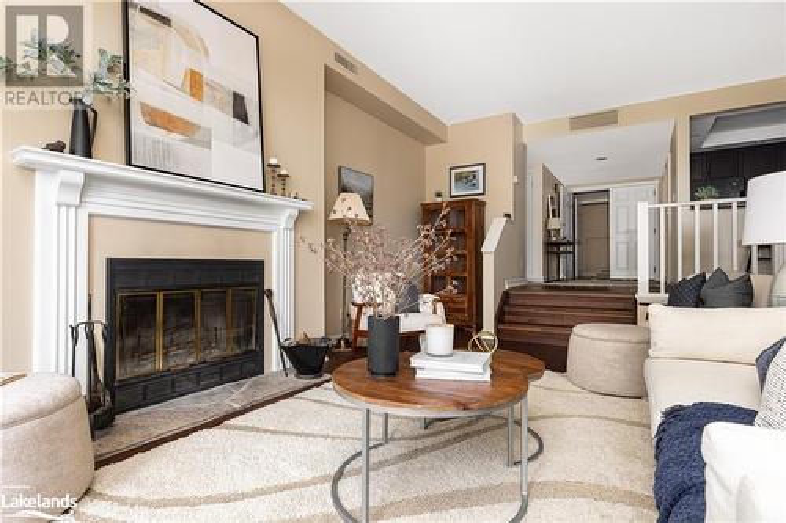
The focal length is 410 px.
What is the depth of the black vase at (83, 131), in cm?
197.5
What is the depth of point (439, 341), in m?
1.604
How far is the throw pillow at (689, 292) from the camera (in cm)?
236.0
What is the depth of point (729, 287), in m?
2.137
